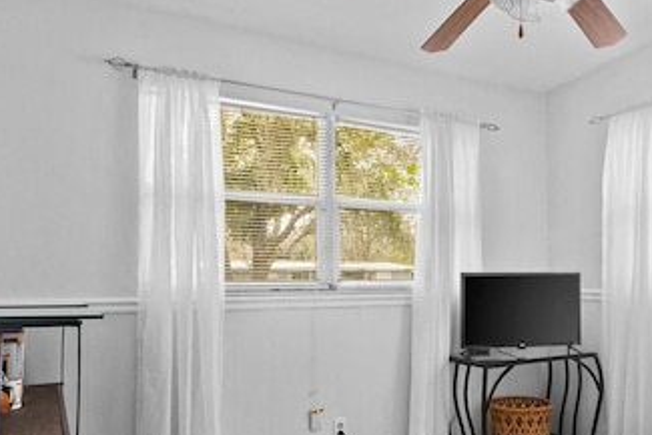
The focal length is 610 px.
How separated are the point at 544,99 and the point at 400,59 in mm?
1158

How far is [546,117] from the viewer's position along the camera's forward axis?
411cm

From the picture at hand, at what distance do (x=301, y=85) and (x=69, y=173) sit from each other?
1217 millimetres

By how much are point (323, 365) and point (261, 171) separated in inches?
42.6

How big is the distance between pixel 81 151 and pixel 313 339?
1.39m

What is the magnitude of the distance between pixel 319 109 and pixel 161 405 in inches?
68.3

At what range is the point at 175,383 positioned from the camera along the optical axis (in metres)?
2.91

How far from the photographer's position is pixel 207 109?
3170mm

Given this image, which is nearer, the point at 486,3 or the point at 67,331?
the point at 486,3

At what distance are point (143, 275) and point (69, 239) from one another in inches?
13.4

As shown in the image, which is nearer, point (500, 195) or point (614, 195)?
point (614, 195)

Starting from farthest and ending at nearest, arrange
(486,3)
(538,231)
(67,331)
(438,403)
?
(538,231) → (438,403) → (67,331) → (486,3)

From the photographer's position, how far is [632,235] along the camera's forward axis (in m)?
3.14

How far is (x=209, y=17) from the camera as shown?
3.27 meters

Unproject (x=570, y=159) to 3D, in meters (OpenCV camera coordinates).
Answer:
(1.60, -0.39, 3.86)

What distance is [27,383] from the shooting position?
271 centimetres

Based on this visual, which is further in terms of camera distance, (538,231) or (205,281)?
(538,231)

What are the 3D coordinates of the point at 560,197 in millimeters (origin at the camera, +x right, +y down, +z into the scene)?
(1563, -141, 3918)

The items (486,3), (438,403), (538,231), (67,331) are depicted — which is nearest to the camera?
(486,3)

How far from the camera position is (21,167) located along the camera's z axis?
116 inches

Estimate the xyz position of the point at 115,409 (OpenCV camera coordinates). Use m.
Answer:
(-0.94, 0.89, 2.91)

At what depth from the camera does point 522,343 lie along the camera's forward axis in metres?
3.33

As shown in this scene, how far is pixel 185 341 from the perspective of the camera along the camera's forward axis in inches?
115
